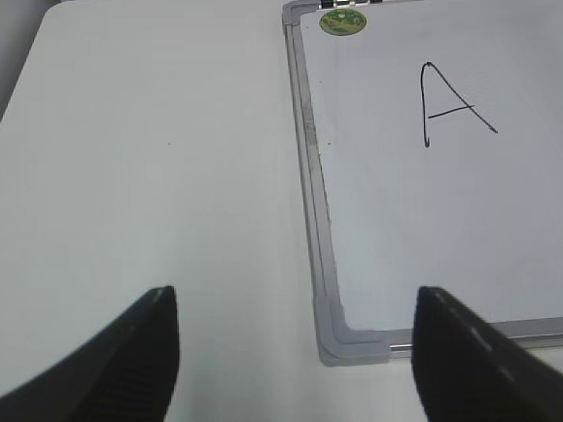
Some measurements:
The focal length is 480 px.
Q1. Pixel (64, 402) closer than pixel (151, 27)? Return a boolean.
A1. True

Q2. Please tell me the depth of pixel (421, 44) as seen from the camera. [centimetres] Don't use digits.
A2. Fifty-four centimetres.

Q3. How far is pixel (293, 148) from where the picture was taken? [centimetres] Don't use digits.
A3. Forty-six centimetres.

